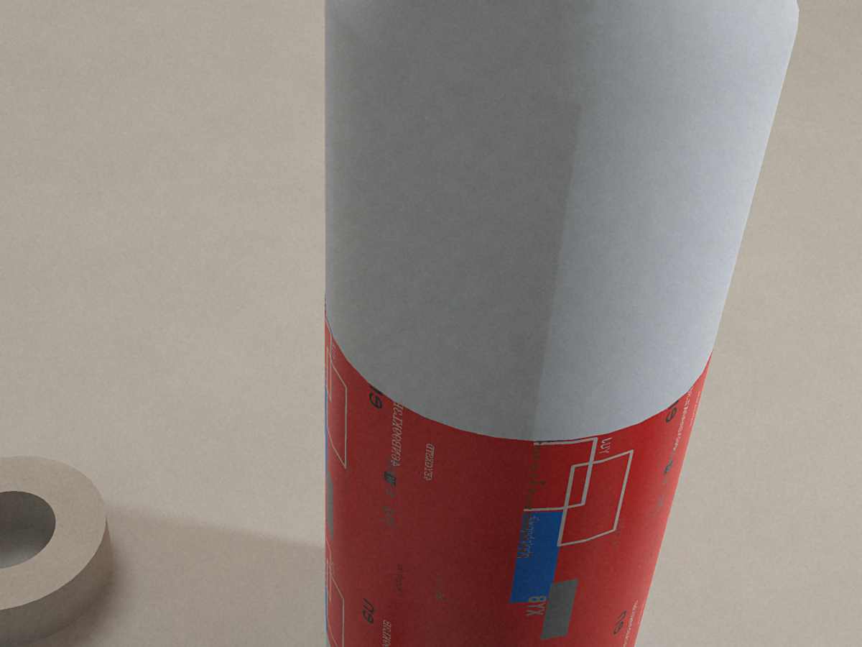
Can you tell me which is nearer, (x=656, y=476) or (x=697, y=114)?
(x=697, y=114)

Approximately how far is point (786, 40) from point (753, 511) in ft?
0.858

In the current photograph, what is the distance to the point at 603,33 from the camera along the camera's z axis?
0.201 m

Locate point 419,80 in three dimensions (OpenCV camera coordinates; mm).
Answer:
(-2, -40, 210)

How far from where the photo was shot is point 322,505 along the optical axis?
44.1 cm

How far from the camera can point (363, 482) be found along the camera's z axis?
0.932 ft

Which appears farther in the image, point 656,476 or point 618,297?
point 656,476

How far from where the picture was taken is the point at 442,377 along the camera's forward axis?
0.813 ft

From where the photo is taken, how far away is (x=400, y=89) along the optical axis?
0.214 m

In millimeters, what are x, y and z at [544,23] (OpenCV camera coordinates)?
(18, -48, 200)

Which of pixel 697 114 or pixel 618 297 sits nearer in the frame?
pixel 697 114

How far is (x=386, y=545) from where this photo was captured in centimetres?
28.9

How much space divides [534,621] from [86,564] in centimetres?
16.4

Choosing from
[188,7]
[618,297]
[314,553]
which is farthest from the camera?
[188,7]

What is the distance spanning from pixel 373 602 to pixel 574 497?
6.8 centimetres

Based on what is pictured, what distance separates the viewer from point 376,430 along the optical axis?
0.884 feet

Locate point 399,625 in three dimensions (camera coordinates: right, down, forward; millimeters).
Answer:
(-8, 73, 305)

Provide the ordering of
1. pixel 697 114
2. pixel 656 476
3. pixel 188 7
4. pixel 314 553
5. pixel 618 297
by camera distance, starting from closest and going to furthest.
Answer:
pixel 697 114
pixel 618 297
pixel 656 476
pixel 314 553
pixel 188 7

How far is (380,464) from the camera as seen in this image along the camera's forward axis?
27.5 centimetres

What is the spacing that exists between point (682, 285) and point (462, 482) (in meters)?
0.063

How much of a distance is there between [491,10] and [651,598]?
0.265 m

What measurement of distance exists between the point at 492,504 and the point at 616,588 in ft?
0.168

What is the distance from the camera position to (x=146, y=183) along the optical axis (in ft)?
1.908
